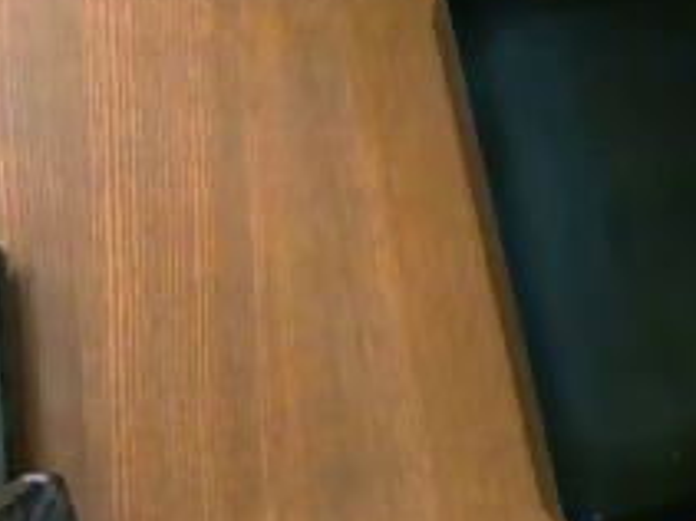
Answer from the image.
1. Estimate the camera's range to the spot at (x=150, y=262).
Looks like 0.460 meters.
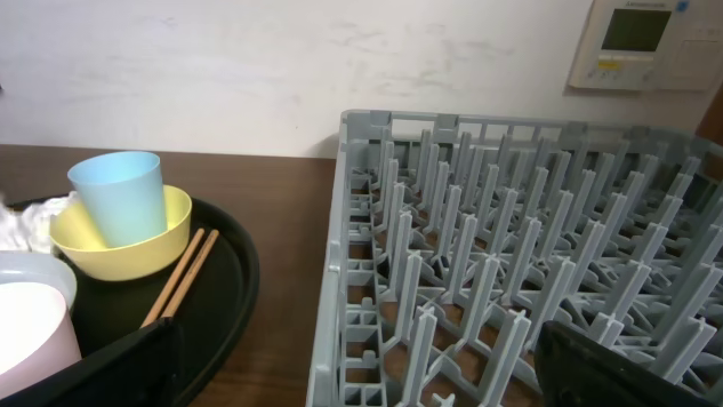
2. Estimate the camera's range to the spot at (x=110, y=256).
Looks like 0.319 meters.
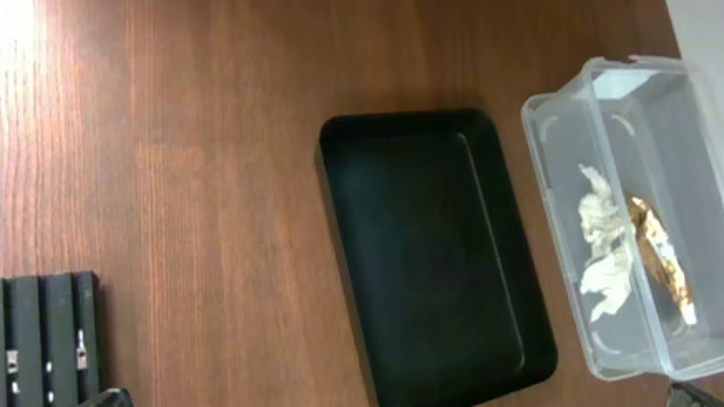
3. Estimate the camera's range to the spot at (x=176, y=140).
Looks like 0.462 meters.
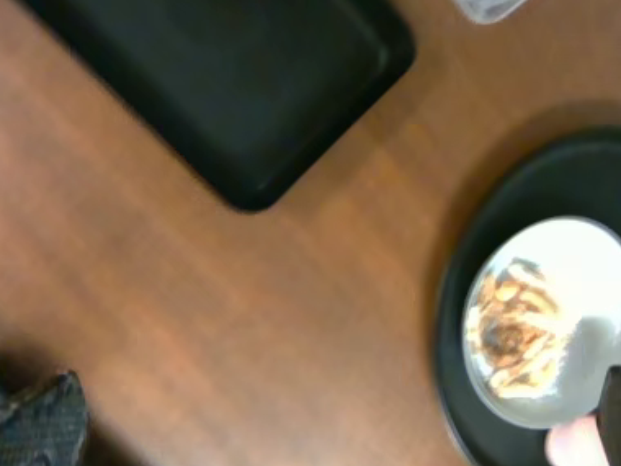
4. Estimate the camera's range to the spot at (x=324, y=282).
Looks like 0.423 meters.
